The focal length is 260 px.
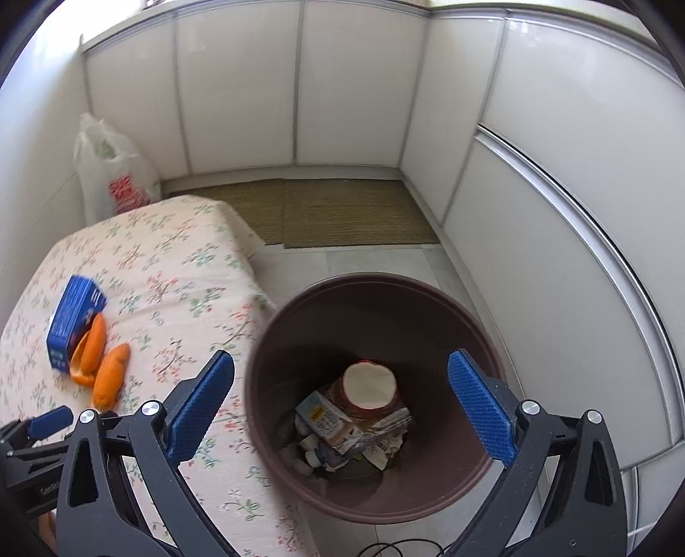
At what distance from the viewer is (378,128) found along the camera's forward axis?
2.729ft

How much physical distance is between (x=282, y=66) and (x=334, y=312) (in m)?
0.779

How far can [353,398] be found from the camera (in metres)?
0.380

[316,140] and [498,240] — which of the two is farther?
[316,140]

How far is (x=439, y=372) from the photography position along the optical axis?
0.333m

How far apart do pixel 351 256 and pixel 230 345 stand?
0.515 meters

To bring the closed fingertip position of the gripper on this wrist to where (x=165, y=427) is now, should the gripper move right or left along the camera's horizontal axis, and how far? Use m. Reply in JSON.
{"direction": "left", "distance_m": 0.054}

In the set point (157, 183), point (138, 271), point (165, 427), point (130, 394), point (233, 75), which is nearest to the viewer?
point (165, 427)

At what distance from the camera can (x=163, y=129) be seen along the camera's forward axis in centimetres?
65.2

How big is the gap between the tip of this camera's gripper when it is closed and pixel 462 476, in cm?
18.6

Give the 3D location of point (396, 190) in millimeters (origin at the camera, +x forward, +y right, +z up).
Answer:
(1005, 215, 360)

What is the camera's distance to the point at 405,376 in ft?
1.332

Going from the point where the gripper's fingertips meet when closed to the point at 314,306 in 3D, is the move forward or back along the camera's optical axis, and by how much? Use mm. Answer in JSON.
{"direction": "forward", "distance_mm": 160}

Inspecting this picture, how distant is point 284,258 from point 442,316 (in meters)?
0.505

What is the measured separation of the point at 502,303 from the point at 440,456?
35.7cm

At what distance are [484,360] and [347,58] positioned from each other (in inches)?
34.57

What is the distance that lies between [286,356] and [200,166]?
86.4cm

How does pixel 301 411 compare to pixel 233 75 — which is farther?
pixel 233 75

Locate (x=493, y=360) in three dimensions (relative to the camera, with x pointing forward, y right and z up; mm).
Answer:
(240, 162, -86)

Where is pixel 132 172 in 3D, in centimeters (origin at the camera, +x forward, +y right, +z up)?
(61.0, -69.3, 35.5)

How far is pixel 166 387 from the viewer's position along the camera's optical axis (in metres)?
0.215

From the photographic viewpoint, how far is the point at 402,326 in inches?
13.46

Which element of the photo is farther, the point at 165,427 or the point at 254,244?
the point at 254,244

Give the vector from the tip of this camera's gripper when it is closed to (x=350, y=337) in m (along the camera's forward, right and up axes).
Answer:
(0.241, 0.010, -0.046)

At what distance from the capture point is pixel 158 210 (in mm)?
402

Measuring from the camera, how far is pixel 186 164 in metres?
0.789

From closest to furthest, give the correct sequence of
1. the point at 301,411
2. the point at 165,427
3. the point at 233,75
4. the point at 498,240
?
the point at 165,427, the point at 301,411, the point at 498,240, the point at 233,75
